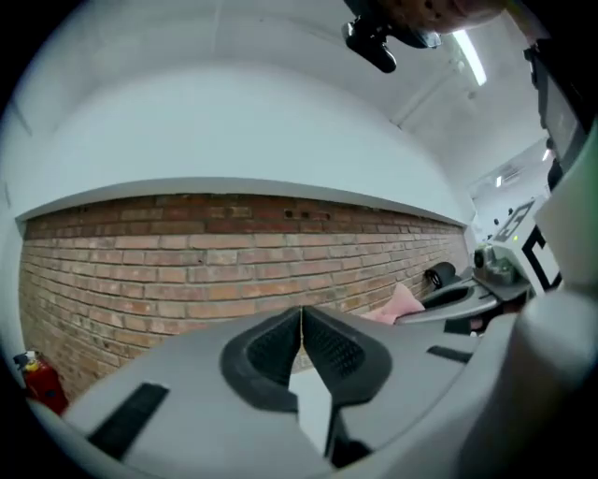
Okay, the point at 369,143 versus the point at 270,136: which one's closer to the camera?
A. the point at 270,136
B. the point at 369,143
A.
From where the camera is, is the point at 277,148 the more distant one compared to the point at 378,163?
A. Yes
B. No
B.
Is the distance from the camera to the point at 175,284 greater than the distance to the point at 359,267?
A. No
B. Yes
A.
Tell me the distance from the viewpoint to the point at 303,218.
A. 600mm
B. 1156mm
A.
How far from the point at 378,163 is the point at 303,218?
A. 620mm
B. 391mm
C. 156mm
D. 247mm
A.
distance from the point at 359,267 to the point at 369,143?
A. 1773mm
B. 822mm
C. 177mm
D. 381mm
B.
